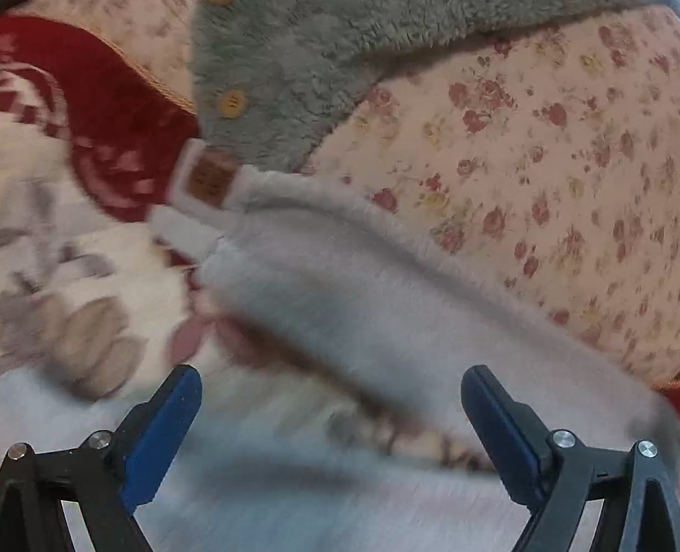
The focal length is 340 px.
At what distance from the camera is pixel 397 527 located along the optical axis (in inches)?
6.09

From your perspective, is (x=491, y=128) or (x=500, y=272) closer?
(x=491, y=128)

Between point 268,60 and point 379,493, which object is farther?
point 268,60

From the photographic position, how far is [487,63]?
26.3cm

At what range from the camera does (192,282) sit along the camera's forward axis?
0.777 feet

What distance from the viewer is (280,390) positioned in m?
0.20

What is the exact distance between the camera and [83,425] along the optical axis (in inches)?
5.41

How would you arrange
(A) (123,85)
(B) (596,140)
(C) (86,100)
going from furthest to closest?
(B) (596,140)
(A) (123,85)
(C) (86,100)

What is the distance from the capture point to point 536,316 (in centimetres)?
32.1

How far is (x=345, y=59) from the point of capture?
229mm

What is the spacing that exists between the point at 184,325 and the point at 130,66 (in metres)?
0.28

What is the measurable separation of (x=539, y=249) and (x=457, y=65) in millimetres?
208

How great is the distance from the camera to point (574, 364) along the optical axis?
32.3cm

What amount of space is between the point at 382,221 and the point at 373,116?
4.50 inches

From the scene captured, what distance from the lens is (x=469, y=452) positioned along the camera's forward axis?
220mm

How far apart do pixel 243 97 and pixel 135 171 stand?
121 mm

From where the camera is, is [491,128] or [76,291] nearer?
[76,291]

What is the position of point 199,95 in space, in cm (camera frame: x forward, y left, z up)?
(25.5, 12.8, 16.5)

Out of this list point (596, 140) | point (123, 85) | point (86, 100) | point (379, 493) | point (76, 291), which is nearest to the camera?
point (379, 493)

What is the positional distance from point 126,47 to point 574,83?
48.5 centimetres

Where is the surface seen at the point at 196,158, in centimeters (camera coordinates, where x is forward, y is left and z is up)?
(24.7, 11.8, 9.7)

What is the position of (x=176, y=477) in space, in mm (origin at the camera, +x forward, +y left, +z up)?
(142, 87, -109)

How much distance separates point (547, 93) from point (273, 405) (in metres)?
0.38
